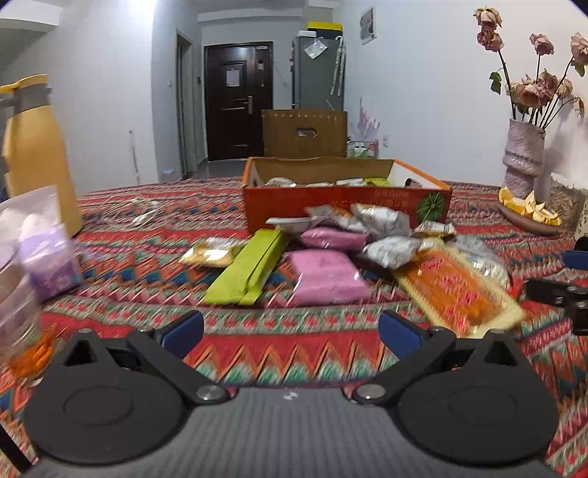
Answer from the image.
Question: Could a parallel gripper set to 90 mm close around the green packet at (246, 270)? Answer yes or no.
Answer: yes

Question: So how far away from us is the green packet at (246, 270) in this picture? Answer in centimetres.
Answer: ~27.1 cm

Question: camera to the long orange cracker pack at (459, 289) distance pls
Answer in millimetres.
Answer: ~239 mm

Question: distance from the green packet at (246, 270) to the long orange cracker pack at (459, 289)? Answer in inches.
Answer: ~8.6 in

